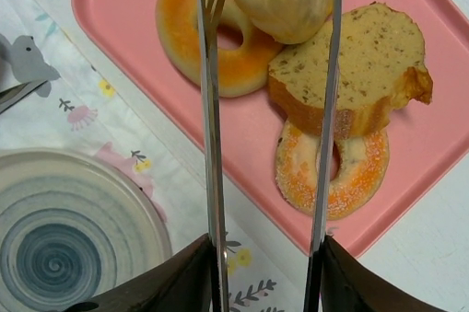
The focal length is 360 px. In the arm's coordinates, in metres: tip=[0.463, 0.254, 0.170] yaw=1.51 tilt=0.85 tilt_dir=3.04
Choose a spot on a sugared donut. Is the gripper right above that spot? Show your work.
Sugared donut: at (357, 181)
Going straight down, the gripper lands at: (265, 216)
Error right in the image ≈ 0.066 m
Error up in the image ≈ 0.029 m
Image right, in the arm's axes = (cos(yaw), sin(yaw)) = (cos(1.51), sin(1.51)) = (0.061, 0.998)
Image up, in the arm's axes = (-sin(yaw), cos(yaw)) = (-0.998, 0.061)
Move = error right × image right + error up × image up = 0.066 × (0.061, 0.998) + 0.029 × (-0.998, 0.061) = (-0.025, 0.068) m
Goal = tip + move = (0.463, 0.254) + (-0.025, 0.068) = (0.438, 0.322) m
Distance to move = √((-0.025)² + 0.068²) = 0.072 m
Lined up (within 0.02 m)? 0.072 ≥ 0.02, so no
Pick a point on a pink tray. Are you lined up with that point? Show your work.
Pink tray: at (430, 137)
Going straight down, the gripper lands at: (265, 216)
Error right in the image ≈ 0.135 m
Error up in the image ≈ 0.067 m
Image right, in the arm's axes = (cos(yaw), sin(yaw)) = (cos(1.51), sin(1.51)) = (0.061, 0.998)
Image up, in the arm's axes = (-sin(yaw), cos(yaw)) = (-0.998, 0.061)
Move = error right × image right + error up × image up = 0.135 × (0.061, 0.998) + 0.067 × (-0.998, 0.061) = (-0.059, 0.139) m
Goal = tip + move = (0.463, 0.254) + (-0.059, 0.139) = (0.404, 0.393) m
Distance to move = √((-0.059)² + 0.139²) = 0.151 m
Lined up (within 0.02 m)? 0.151 ≥ 0.02, so no
